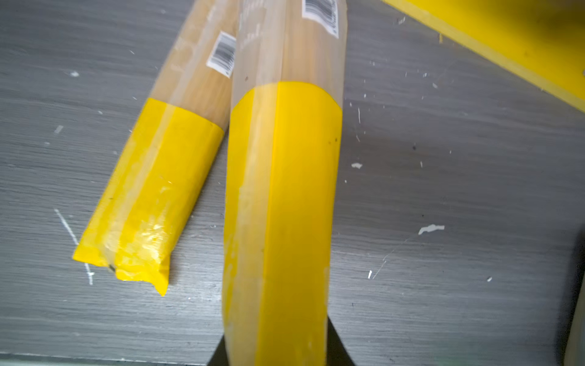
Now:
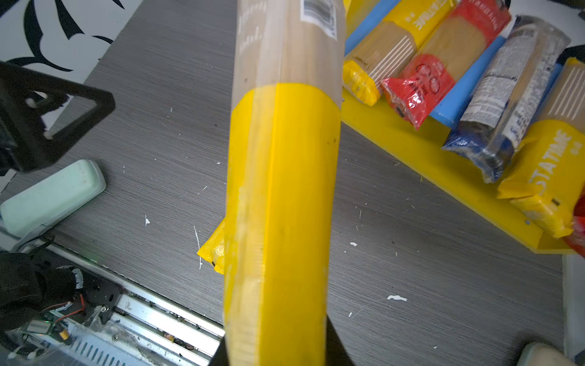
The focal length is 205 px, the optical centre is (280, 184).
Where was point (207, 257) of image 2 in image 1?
[97, 260]
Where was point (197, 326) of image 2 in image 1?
out of view
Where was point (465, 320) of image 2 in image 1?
[521, 231]
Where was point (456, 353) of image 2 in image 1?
[515, 277]
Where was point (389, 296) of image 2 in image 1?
[421, 230]
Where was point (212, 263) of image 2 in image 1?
[110, 268]
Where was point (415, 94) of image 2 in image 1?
out of view
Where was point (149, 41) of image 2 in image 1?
out of view
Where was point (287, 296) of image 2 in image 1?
moved
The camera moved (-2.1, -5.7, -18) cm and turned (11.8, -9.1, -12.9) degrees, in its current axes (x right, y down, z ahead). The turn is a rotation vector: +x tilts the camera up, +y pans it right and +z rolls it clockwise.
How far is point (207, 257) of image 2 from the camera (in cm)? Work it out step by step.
In image 1: (97, 260)
Lens distortion: small
With the camera's turn undone = (97, 260) rotated by (-11.8, 9.1, 12.9) degrees = (122, 260)
Parallax in x = 122 − 207 = -85 px
Pixels from centre = 122 − 280 = -158 px
Depth = (focal length × move right − pixels from centre × move ahead) / parallax = (205 × (-2.1) − (-158) × (-18)) / (-85) = (-430.5 − 2844) / (-85) = -3274.5 / (-85) = 38.5 cm
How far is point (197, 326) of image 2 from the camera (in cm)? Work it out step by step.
In image 1: out of view, so can't triangulate
Estimated depth ≈ 36.6 cm
